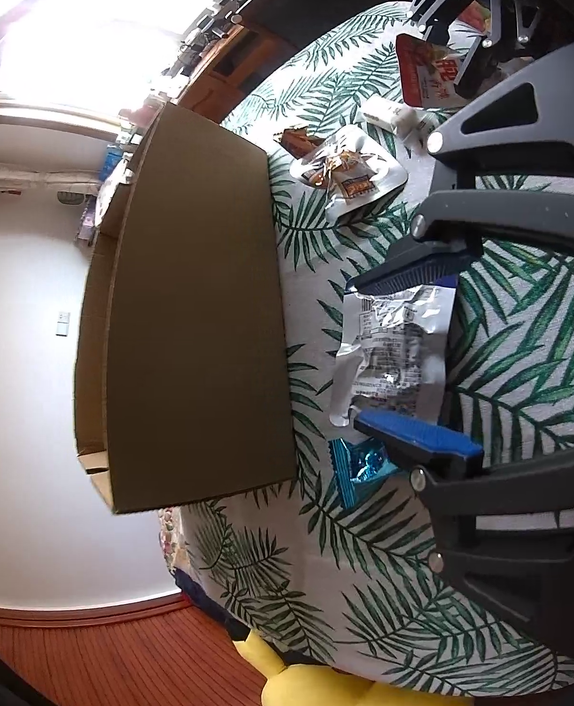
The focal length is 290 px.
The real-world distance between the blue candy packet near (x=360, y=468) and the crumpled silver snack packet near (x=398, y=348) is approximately 0.060 m.
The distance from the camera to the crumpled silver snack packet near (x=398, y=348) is 0.127 m.
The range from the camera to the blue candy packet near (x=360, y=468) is 0.132 m.
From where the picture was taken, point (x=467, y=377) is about 0.117 m away.
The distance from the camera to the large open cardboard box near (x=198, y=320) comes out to 0.155 m.
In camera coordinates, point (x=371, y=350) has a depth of 0.135 m.
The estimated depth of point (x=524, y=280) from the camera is 0.098 m.
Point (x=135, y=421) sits 0.117 m from the camera.
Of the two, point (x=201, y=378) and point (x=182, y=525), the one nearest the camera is point (x=201, y=378).
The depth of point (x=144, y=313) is 0.131 m.
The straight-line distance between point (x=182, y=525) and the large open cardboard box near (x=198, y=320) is 0.290 m.
